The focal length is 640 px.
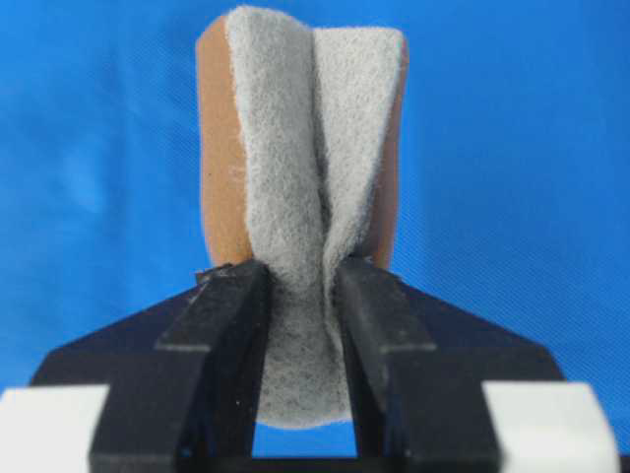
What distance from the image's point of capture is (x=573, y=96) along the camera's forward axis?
0.274m

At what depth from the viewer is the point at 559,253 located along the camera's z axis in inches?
10.24

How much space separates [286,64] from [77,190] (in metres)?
0.160

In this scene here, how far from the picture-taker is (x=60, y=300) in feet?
0.885

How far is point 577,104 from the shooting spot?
0.894ft

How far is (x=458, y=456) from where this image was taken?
64 mm

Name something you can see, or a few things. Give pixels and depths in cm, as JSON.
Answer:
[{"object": "sponge", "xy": [306, 148], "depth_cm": 15.3}]

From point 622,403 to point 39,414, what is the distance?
0.779ft

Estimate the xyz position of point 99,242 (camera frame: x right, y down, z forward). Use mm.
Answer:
(-90, -1, 274)

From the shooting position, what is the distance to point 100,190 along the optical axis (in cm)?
27.9

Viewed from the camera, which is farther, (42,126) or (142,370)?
(42,126)

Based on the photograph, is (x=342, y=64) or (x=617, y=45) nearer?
(x=342, y=64)

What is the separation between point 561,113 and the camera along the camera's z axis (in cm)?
27.2

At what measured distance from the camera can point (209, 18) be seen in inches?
11.48

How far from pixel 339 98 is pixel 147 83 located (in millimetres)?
158

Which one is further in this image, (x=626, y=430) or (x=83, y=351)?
(x=626, y=430)

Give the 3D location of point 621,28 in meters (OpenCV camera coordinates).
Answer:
(0.136, -0.095, 0.279)

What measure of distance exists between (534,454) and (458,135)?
22.3 cm
